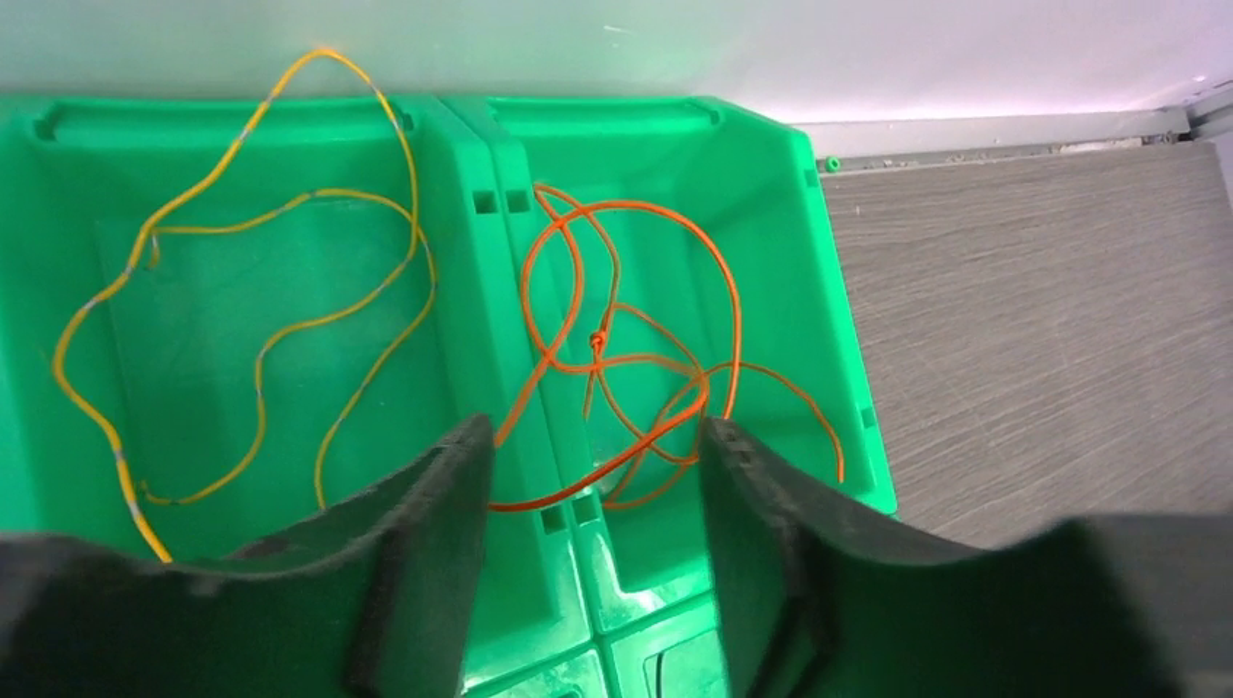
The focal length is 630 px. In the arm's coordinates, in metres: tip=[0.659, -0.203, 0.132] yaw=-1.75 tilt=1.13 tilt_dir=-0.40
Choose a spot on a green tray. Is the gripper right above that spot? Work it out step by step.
Green tray: at (682, 153)
Spot straight below the gripper: (560, 436)
Offset right in the picture ≈ 0.070 m
Offset up in the picture ≈ 0.125 m
Picture right, in the arm's axes = (cos(yaw), sin(yaw)) = (cos(-1.75), sin(-1.75)) = (-0.178, -0.984)
Picture up, in the arm's axes = (-sin(yaw), cos(yaw)) = (0.984, -0.178)
Move = offset right × picture right + offset up × picture up = 0.070 × (-0.178, -0.984) + 0.125 × (0.984, -0.178) = (0.111, -0.091) m
Target = tip + move = (0.659, -0.203) + (0.111, -0.091) = (0.770, -0.294) m
Length of the move = √(0.111² + (-0.091)²) = 0.144 m
Lined up (within 0.02 m)? 0.144 ≥ 0.02, so no
